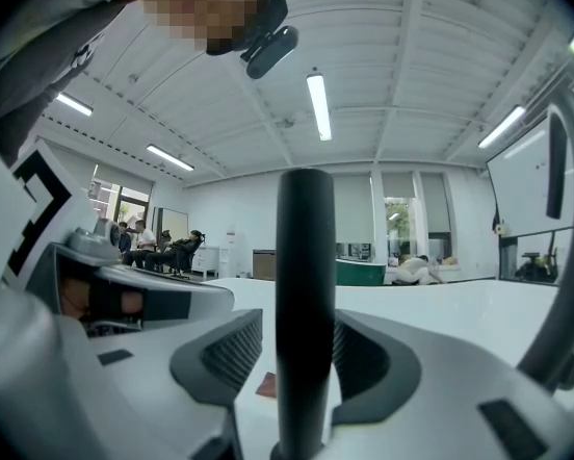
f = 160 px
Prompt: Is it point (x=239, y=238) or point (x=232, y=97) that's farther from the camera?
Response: Point (x=239, y=238)

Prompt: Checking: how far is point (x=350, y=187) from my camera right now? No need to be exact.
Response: 3.3m

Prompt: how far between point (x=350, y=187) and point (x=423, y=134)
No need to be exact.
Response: 1.8m

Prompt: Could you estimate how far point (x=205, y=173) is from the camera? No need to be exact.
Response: 4.1m

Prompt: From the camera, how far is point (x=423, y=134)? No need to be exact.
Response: 2.1m

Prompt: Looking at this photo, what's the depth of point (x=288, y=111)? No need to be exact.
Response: 2.1m

